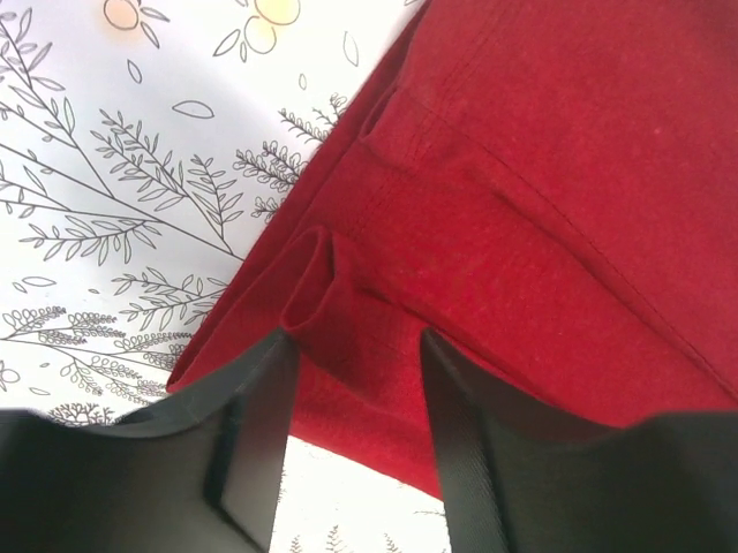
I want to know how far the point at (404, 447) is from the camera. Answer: approx. 19.2 centimeters
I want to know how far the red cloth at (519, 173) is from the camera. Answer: approx. 15.3 centimeters
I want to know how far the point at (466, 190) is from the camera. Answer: approx. 15.9 centimeters
